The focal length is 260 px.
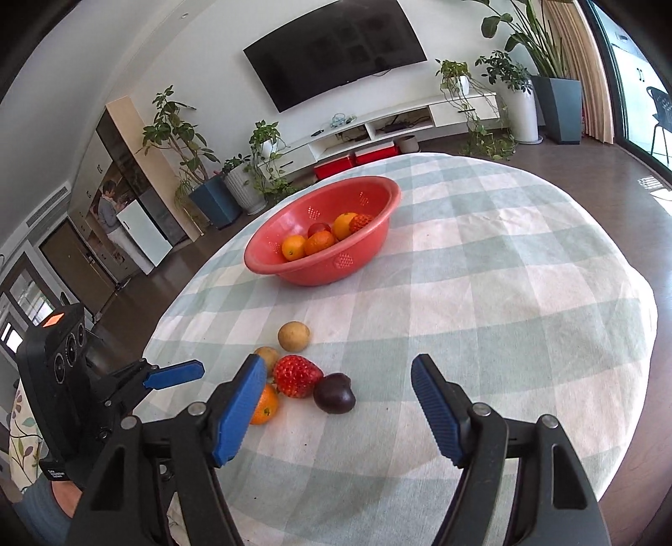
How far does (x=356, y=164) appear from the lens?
2037mm

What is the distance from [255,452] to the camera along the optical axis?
17.0 cm

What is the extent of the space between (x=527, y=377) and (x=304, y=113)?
2.426 meters

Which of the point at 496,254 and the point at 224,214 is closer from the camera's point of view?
the point at 496,254

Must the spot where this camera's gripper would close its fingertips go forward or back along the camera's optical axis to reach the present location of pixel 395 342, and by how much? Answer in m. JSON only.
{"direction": "forward", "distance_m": 0.066}

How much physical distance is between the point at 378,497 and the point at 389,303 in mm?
158

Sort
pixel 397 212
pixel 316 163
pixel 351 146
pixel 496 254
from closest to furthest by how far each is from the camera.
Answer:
pixel 496 254 < pixel 397 212 < pixel 351 146 < pixel 316 163

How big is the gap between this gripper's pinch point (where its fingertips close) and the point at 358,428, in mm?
64

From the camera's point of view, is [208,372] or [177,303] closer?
[208,372]

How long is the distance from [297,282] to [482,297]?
0.182 m

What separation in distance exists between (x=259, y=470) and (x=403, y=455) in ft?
0.359

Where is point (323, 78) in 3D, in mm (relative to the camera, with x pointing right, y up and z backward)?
(-108, 1753, -1578)

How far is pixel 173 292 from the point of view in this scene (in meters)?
1.995

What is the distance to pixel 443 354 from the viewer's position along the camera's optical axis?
0.555ft

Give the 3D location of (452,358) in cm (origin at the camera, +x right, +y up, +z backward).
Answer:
(8.1, -4.7, -16.3)

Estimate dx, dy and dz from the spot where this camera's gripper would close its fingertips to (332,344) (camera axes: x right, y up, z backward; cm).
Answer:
(-0.5, -0.9, -9.1)

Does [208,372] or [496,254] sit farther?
[208,372]

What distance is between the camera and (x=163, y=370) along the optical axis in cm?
18.4

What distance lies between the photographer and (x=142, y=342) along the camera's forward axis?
1634 millimetres

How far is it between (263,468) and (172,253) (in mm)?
3772

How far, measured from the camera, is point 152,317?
1865 mm

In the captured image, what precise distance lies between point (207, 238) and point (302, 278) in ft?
9.305

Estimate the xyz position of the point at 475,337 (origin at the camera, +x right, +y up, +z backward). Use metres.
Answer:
(0.100, -0.033, -0.166)

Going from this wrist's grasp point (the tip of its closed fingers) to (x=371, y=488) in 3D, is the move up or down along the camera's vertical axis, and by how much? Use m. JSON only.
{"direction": "down", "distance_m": 0.082}

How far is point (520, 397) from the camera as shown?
0.395ft

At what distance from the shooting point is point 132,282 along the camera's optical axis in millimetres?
3485

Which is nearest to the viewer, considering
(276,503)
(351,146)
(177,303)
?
(276,503)
